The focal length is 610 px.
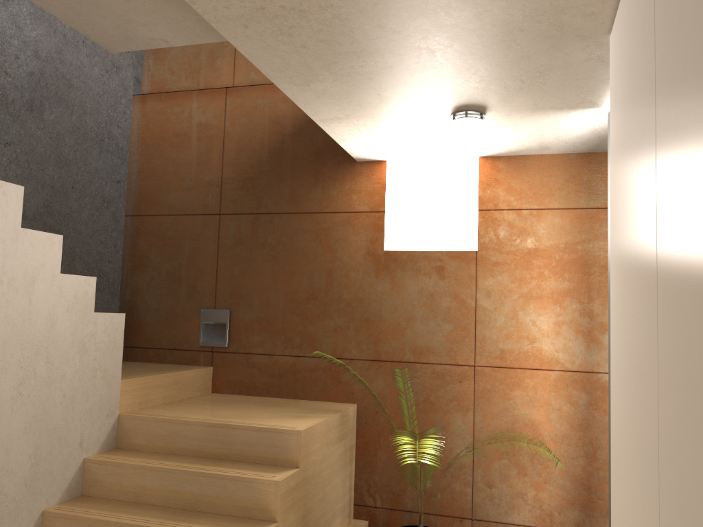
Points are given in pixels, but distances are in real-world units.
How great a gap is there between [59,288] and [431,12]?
2061 mm

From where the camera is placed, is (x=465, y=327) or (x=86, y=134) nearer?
(x=465, y=327)

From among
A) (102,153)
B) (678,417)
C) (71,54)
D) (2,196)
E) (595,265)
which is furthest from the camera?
(102,153)

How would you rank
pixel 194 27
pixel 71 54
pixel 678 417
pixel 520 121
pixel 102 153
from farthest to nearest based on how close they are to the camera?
1. pixel 102 153
2. pixel 71 54
3. pixel 520 121
4. pixel 194 27
5. pixel 678 417

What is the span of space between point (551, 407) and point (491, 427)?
0.37m

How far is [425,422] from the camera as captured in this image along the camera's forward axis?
380 cm

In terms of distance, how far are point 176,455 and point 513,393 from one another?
1962 millimetres

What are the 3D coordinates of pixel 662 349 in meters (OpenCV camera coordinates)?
(0.65, 0.18, 1.26)

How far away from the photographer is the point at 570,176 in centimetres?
370

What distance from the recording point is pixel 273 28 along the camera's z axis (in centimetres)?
222

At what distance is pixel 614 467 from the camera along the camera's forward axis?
1962 mm

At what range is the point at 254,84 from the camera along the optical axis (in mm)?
4474

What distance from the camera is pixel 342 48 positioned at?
7.74ft

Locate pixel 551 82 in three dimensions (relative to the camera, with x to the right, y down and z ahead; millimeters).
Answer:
(862, -782, 2622)

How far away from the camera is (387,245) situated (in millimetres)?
4077

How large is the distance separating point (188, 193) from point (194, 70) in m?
0.98

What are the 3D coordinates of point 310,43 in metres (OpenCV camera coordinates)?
(-0.16, -0.84, 2.33)

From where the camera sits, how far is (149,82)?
473 cm

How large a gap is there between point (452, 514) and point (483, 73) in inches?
102

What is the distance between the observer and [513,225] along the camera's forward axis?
3763 millimetres

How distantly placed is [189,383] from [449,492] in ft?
5.84

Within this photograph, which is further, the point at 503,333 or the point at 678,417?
the point at 503,333

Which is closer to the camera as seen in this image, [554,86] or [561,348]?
[554,86]
